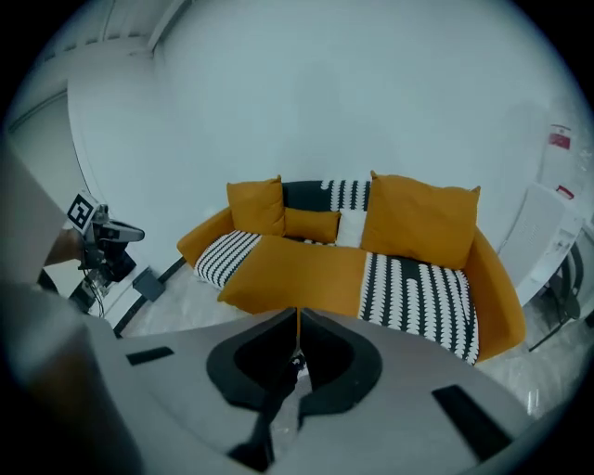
Which is nearest the camera out of the spot at pixel (238,201) and the spot at pixel (371,286)? Return JSON. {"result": "spot at pixel (371,286)"}
What distance is the spot at pixel (201,208) from the camera at in cm? Return JSON. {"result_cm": 157.8}
What distance separates the spot at pixel (405,240) from the spot at pixel (296,300) in cm? Return JSON. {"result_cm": 50.1}
Using depth, how far is the spot at pixel (326,200) from the spot at pixel (201,208) in cm? Return JSON. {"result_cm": 162.3}
Give me the range from the camera to the spot at pixel (326,200). Measure in cm. Return JSON. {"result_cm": 77.5}
Is the spot at pixel (405,240) less than 20 cm away from where the picture was taken? Return JSON. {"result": false}
Depth to the spot at pixel (325,301), please. Measure in cm. Return JSON. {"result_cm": 38.5}
